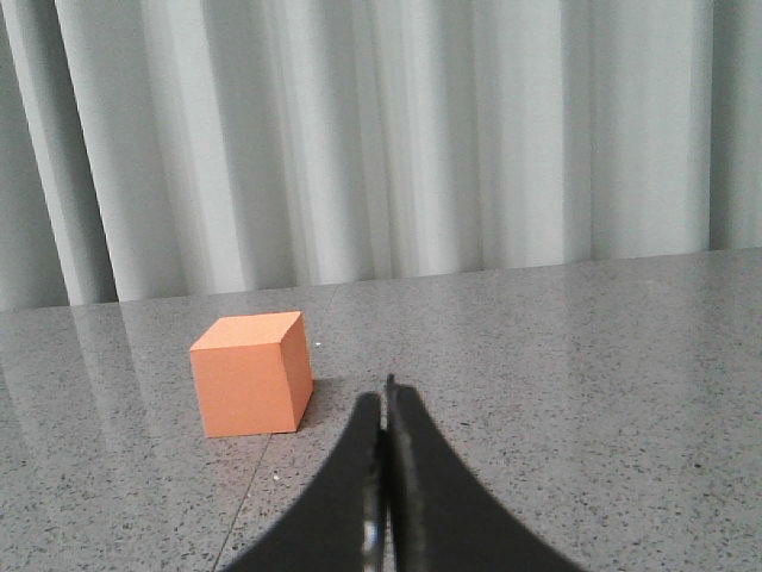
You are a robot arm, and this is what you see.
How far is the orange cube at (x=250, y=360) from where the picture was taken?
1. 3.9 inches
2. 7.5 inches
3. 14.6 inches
3
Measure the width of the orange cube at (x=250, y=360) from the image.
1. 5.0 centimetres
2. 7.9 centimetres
2
